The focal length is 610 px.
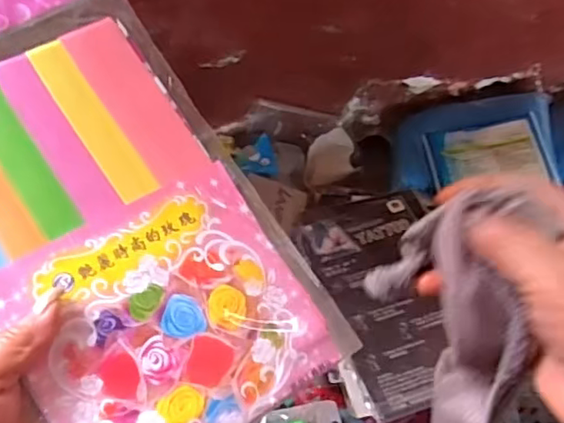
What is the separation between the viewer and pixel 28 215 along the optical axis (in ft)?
0.95

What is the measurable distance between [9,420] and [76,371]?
3.7 centimetres

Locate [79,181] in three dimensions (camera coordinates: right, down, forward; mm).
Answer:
(-105, -16, 305)

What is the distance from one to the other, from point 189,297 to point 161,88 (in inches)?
4.85

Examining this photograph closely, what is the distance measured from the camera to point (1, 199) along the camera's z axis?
0.29 m

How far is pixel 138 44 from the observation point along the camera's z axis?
0.35 metres

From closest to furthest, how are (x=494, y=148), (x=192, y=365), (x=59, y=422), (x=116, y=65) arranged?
(x=59, y=422) < (x=192, y=365) < (x=116, y=65) < (x=494, y=148)

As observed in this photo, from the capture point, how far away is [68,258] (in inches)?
11.40

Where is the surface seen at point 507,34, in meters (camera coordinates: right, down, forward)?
(0.314, -0.248, 0.910)

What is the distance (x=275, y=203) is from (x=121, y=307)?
55.3cm

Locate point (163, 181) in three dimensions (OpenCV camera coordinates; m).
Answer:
(-0.064, -0.016, 0.322)

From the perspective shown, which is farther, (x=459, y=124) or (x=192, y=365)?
(x=459, y=124)

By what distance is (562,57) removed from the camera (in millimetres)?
993

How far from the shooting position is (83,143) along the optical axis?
0.31 meters

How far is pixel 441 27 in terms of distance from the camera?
84.8 cm

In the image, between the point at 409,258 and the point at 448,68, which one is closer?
the point at 409,258

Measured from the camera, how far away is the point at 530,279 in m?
0.26

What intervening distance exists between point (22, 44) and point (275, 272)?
0.19 meters

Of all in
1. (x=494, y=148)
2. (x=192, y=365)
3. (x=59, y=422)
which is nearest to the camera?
(x=59, y=422)

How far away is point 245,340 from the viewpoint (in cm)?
30.7

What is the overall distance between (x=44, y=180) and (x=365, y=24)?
592 mm

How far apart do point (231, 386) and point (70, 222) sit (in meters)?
0.12
